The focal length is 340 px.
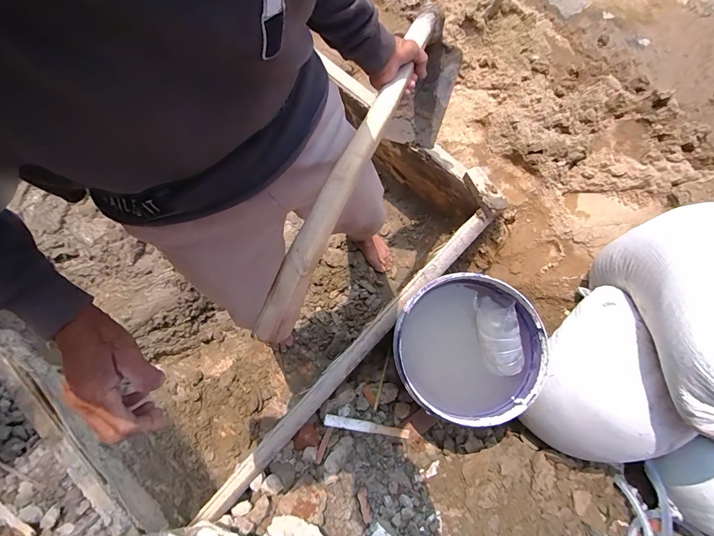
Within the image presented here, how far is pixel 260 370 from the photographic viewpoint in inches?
43.36

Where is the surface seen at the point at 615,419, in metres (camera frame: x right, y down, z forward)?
(0.514, 0.301, 0.676)

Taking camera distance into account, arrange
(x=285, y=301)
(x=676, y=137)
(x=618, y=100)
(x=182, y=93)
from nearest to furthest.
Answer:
(x=182, y=93), (x=285, y=301), (x=676, y=137), (x=618, y=100)

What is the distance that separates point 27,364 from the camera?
0.827 m

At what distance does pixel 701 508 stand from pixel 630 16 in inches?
71.39

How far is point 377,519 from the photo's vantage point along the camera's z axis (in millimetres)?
775

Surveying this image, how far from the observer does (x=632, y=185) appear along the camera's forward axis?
3.106 ft

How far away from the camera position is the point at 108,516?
28.25 inches

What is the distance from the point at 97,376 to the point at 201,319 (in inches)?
32.02

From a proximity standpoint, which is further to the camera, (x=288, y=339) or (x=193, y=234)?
(x=288, y=339)

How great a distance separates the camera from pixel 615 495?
0.918m

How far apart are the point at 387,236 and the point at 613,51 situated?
4.181 ft

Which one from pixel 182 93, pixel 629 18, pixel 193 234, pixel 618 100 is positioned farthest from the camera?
pixel 629 18

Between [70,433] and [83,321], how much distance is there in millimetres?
655

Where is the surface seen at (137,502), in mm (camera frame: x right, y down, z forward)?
(-497, 529, 768)

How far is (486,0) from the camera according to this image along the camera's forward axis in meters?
1.214

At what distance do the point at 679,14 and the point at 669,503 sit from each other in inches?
76.44

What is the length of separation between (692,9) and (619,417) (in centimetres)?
190.2

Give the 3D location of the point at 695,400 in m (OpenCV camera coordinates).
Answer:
(0.559, 0.218, 0.562)

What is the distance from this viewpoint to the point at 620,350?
710mm

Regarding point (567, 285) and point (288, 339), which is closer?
point (567, 285)

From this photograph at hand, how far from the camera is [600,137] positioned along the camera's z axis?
105.7 cm

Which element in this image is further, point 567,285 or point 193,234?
point 567,285
